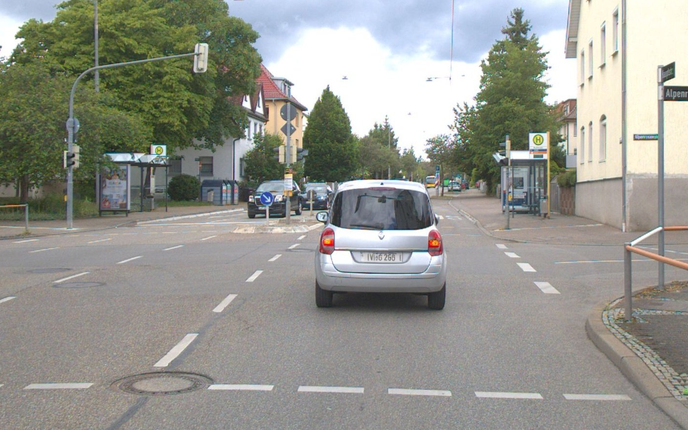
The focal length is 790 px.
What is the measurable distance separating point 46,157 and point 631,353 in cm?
2827

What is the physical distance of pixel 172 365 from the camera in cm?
689

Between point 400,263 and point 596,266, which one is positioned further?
point 596,266

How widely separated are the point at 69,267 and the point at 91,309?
20.9 ft

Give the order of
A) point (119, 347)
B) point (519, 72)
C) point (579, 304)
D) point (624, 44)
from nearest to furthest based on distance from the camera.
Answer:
1. point (119, 347)
2. point (579, 304)
3. point (624, 44)
4. point (519, 72)

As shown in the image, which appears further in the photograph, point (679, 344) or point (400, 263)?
point (400, 263)

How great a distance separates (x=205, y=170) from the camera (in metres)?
62.4

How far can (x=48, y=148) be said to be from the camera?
3223 cm

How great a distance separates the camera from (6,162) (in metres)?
32.5

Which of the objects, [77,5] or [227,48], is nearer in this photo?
[77,5]

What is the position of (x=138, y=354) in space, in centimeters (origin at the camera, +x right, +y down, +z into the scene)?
(-187, 121, 730)

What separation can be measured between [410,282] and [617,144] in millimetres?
18283

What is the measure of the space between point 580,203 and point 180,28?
28.8m

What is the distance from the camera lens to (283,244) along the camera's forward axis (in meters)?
21.0

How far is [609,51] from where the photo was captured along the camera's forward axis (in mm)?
26458

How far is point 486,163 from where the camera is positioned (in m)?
68.2

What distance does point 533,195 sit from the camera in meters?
37.5

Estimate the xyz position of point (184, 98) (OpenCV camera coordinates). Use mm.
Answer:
(-9176, -6347, 45339)

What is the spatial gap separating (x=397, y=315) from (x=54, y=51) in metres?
39.9

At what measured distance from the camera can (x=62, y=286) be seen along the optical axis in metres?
12.6

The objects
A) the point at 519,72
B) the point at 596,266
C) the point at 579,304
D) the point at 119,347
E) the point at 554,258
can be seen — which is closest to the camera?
the point at 119,347

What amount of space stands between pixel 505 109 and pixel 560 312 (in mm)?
58118

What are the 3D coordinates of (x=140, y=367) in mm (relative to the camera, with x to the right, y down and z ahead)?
(-1714, 1218, 6762)
